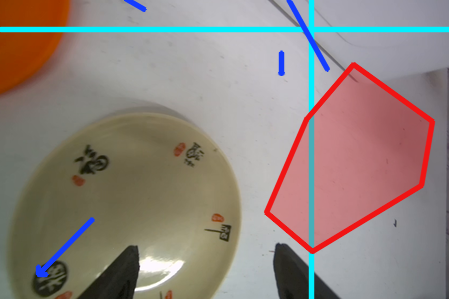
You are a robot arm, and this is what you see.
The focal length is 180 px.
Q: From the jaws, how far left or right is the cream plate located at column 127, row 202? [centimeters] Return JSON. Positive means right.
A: {"right_cm": -6.1}
